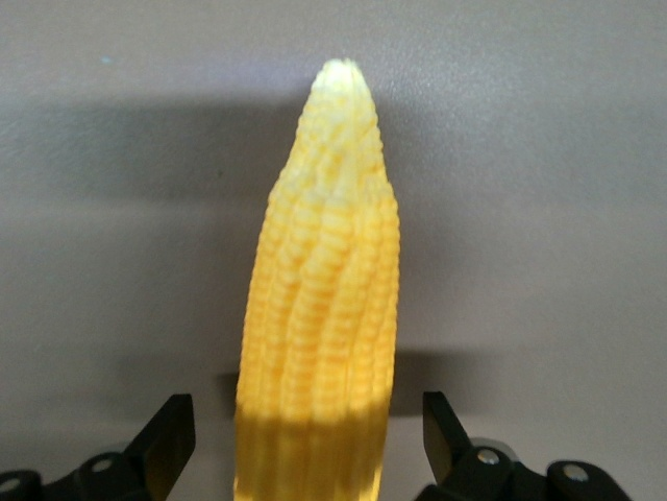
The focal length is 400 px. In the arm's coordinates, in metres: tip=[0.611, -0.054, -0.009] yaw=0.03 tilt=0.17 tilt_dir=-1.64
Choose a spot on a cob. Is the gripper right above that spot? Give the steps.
Cob: pixel (323, 282)
Going straight down, the gripper lands at: (309, 399)
Offset right in the picture ~ 0.009 m
Offset up in the picture ~ 0.065 m
Picture right, in the arm's axes = (cos(yaw), sin(yaw)) = (cos(0.03), sin(0.03)) = (1.000, 0.030)
Picture up, in the arm's axes = (-sin(yaw), cos(yaw)) = (-0.030, 1.000)
Move = offset right * picture right + offset up * picture up = 0.009 * (1.000, 0.030) + 0.065 * (-0.030, 1.000) = (0.007, 0.065) m
New position = tip + move = (0.611, -0.054) + (0.007, 0.065) = (0.618, 0.011) m
Distance to move = sqrt(0.007**2 + 0.065**2) = 0.065 m
Lined up (within 0.02 m)? 0.065 >= 0.02, so no
